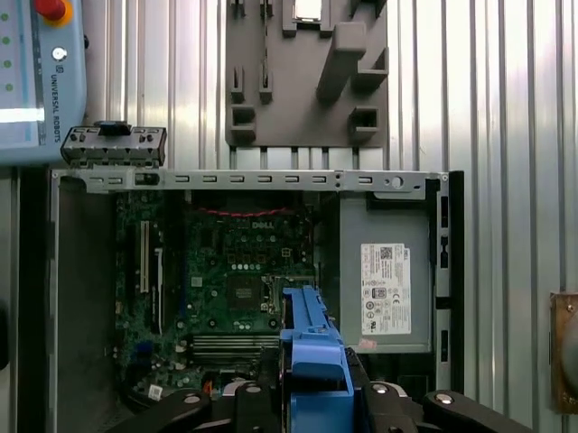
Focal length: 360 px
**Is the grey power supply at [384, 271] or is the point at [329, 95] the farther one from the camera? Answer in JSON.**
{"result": "point at [329, 95]"}

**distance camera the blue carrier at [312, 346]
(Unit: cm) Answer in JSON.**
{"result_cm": 13.1}

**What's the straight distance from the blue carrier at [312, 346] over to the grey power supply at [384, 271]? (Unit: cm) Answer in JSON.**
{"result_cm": 18.9}

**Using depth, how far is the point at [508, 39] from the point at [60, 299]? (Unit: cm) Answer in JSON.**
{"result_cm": 60.1}

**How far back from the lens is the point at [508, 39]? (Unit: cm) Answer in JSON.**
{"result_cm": 47.3}

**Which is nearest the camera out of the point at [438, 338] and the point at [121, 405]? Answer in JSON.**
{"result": "point at [438, 338]"}

